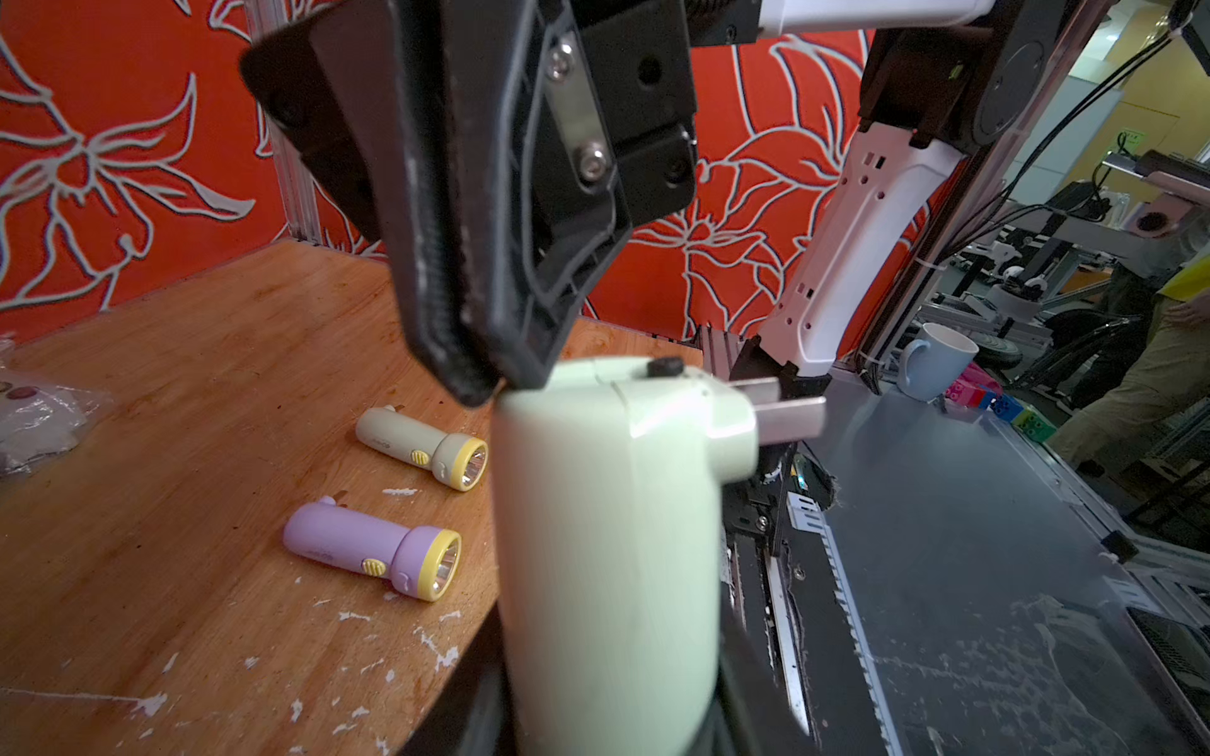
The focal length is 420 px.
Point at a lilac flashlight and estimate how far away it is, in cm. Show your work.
Position in the image: (338, 537)
Opposite edges: (287, 523), (455, 570)
Span in the image = √((455 - 287)² + (570 - 523)²) = 174 px
Physical span ≈ 12.5 cm
Distance = focal length × physical span / span in the image = 420 × 12.5 / 174 = 30.2 cm
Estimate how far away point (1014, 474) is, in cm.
59.6
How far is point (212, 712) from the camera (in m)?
0.24
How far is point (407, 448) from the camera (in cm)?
38.8
